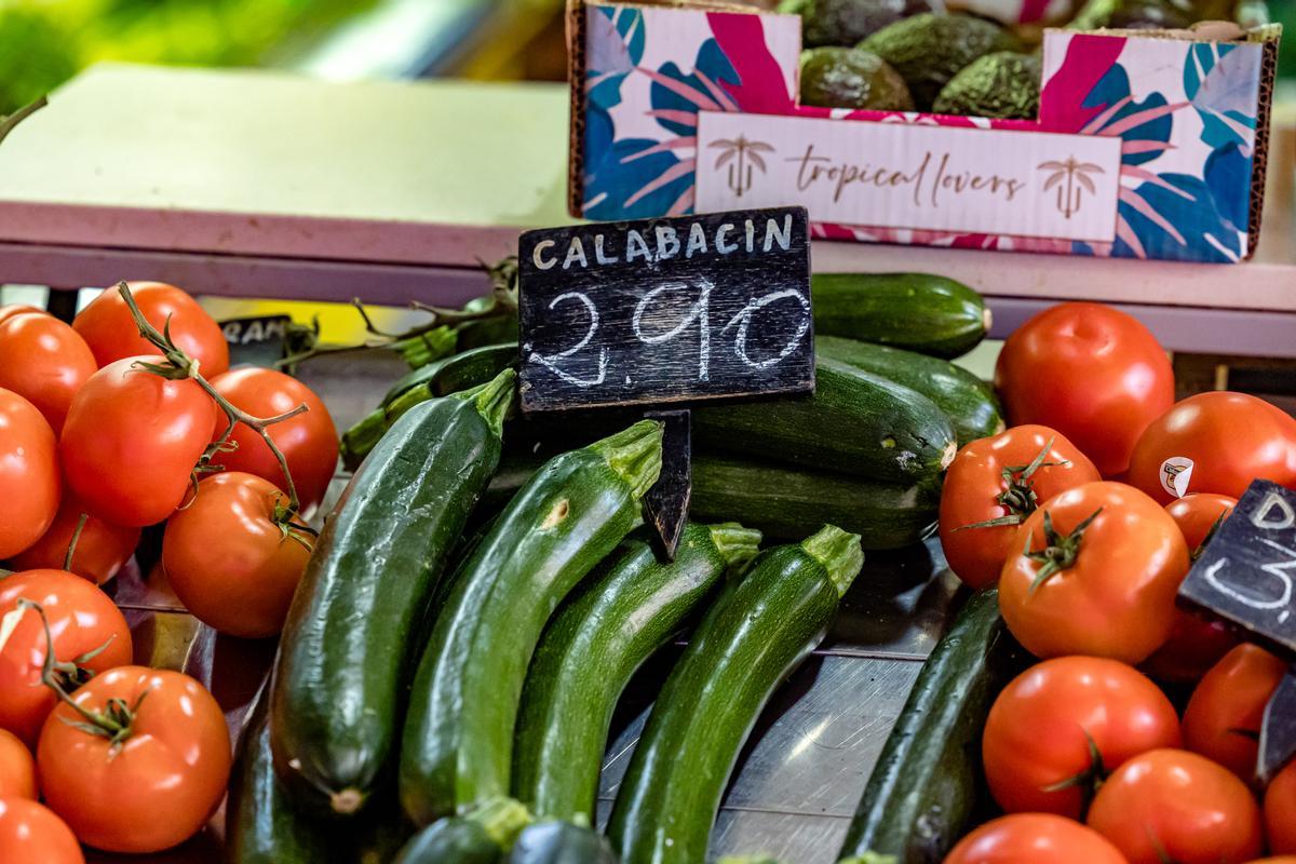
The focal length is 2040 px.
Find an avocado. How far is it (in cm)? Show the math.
Location: (935, 50)
Edge pixels: (861, 46), (1015, 37)
Size in pixels = sqrt((1015 - 861)^2 + (46 - 37)^2) = 154 px
Real size ≈ 8.6 cm
Distance from the camera = focal length * real size / size in pixels = 2040 * 8.6 / 154 = 113.9 cm
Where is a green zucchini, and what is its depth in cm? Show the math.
Location: (376, 595)
Edge pixels: (298, 797), (508, 369)
Size in pixels = sqrt((508 - 298)^2 + (797 - 369)^2) = 477 px
Real size ≈ 18.5 cm
Distance from the camera = focal length * real size / size in pixels = 2040 * 18.5 / 477 = 79.1 cm
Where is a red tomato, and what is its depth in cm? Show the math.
Location: (1067, 732)
Edge pixels: (986, 773), (1158, 688)
Size in pixels = sqrt((1158 - 986)^2 + (773 - 688)^2) = 192 px
Real size ≈ 7.0 cm
Distance from the camera = focal length * real size / size in pixels = 2040 * 7.0 / 192 = 74.4 cm
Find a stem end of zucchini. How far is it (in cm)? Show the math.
Location: (634, 454)
Edge pixels: (630, 427), (639, 498)
Size in pixels = sqrt((639 - 630)^2 + (498 - 427)^2) = 72 px
Real size ≈ 3.1 cm
Distance from the camera = focal length * real size / size in pixels = 2040 * 3.1 / 72 = 87.8 cm
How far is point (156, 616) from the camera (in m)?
0.926
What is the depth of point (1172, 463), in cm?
89.3
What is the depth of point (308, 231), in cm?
112.5
